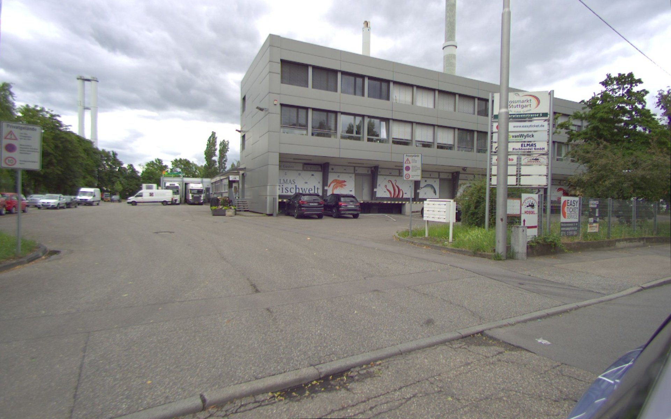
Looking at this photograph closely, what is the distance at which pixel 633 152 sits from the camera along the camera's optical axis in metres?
18.4

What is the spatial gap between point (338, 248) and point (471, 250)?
383 cm

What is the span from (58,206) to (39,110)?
138 ft

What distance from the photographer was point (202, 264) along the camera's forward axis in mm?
7854

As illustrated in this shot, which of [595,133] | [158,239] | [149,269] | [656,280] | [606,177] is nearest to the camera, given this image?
[149,269]

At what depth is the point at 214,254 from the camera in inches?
359

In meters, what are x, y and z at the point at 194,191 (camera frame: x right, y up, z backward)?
(-25.82, 2.54, -65.81)

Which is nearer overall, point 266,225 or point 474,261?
point 474,261

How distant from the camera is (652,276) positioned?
809 cm

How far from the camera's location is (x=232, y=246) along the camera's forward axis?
10.6 meters

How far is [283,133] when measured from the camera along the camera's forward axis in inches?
995

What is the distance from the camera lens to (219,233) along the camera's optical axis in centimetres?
1399

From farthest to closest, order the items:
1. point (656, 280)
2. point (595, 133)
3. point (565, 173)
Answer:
point (565, 173)
point (595, 133)
point (656, 280)

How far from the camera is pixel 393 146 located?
2922 cm

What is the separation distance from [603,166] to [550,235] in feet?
31.5

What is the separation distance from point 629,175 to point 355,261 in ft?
52.9

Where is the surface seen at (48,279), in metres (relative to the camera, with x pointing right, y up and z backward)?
(-4.91, -1.25, -6.04)

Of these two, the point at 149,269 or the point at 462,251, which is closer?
the point at 149,269

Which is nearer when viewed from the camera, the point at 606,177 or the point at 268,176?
the point at 606,177

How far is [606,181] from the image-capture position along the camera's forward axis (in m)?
16.8

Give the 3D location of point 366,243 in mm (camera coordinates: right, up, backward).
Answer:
(1201, -1218, -11691)

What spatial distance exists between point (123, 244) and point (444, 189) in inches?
1217

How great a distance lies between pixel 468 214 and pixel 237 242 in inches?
383
